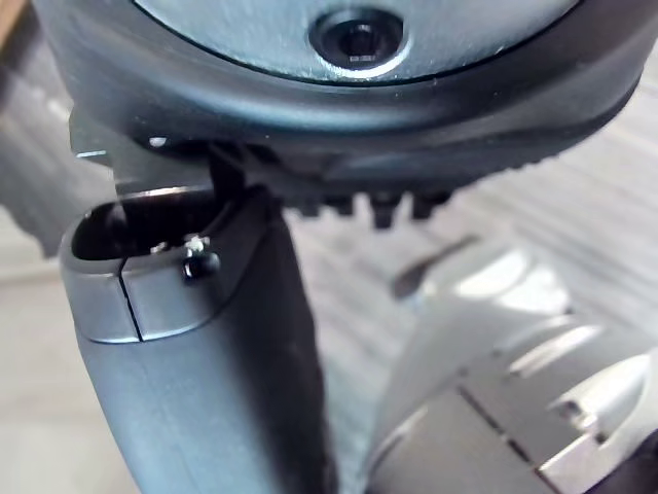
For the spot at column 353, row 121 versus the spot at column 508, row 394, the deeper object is the spot at column 508, row 394.
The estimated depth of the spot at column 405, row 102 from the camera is 2.0 in.
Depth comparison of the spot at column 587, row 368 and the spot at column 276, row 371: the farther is the spot at column 587, row 368.
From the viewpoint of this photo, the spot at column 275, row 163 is 2.6 in away.
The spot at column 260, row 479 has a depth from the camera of 2.4 in.
